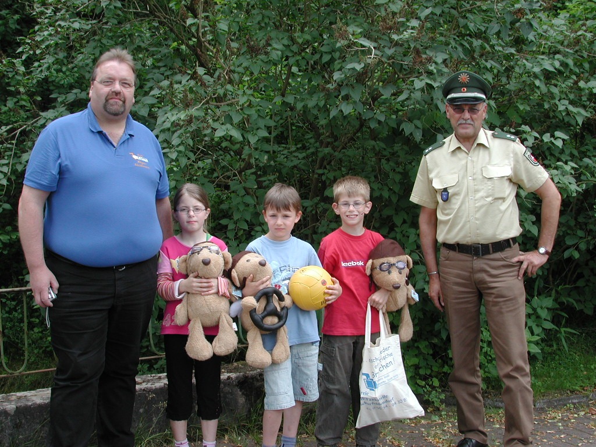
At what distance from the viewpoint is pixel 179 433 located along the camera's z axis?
338 cm

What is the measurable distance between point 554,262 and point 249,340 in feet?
12.5

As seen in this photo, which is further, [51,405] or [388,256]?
[388,256]

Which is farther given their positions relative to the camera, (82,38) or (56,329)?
(82,38)

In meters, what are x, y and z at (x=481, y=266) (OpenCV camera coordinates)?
(1.15, 0.27, 3.59)

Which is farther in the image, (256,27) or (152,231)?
(256,27)

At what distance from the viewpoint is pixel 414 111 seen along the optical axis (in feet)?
12.8

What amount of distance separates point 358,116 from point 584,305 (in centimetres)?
325

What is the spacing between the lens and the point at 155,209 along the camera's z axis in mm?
3213

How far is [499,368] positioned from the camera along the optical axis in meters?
3.59

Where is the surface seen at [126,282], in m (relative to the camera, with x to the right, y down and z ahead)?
(-0.92, 0.31, 3.05)

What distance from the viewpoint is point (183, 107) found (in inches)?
146

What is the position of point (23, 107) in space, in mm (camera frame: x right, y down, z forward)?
(-2553, -1080, 5328)

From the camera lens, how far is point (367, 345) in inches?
137

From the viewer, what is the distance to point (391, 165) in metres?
4.44

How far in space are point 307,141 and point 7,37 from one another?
3.91 metres

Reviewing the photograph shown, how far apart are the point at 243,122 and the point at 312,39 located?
0.86 m

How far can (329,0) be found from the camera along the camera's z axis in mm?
4352

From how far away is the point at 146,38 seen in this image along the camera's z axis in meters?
4.78

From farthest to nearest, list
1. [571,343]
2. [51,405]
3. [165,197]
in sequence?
1. [571,343]
2. [165,197]
3. [51,405]

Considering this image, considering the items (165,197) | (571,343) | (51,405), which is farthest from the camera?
(571,343)

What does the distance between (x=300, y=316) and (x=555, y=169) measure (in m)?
2.25

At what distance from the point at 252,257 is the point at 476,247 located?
4.63 ft
